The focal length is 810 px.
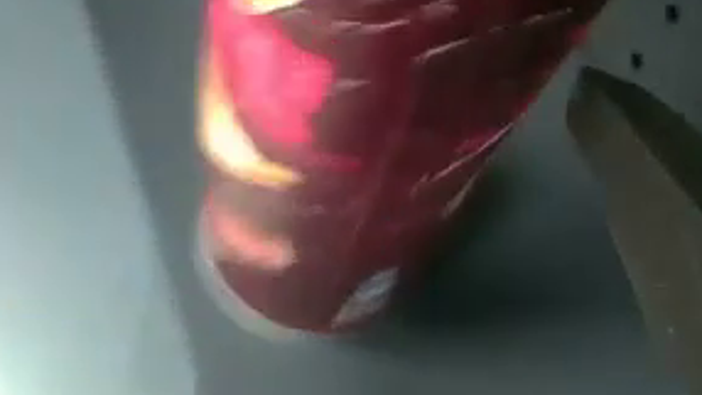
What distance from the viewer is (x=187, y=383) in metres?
0.23

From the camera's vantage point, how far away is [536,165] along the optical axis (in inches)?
11.14

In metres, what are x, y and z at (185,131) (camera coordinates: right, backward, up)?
(-0.056, -0.266, 0.022)

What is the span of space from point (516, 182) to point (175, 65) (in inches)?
4.85

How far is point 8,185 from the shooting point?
9.74 inches

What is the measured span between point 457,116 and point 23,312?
0.521 feet

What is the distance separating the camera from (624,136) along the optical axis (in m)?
0.11

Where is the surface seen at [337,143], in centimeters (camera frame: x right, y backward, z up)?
(-0.3, -14.1, 0.9)

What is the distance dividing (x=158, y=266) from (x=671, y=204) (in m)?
0.17

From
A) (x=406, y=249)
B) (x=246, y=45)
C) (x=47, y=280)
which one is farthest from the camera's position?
(x=47, y=280)

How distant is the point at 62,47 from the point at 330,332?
138mm

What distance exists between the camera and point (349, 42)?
0.12 meters

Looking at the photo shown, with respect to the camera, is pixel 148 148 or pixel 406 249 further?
pixel 148 148

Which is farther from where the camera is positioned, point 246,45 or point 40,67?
point 40,67

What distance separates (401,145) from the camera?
0.14 metres

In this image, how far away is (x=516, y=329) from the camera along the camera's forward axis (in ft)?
0.84

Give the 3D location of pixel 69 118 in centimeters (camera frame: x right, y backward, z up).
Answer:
(-9.6, -26.1, 2.6)

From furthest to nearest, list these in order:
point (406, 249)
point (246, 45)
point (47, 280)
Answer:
1. point (47, 280)
2. point (406, 249)
3. point (246, 45)

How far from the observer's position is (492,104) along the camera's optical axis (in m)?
0.13

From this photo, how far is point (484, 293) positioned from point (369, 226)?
0.10 metres

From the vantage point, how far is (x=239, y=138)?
0.15 m

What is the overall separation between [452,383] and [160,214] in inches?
3.97
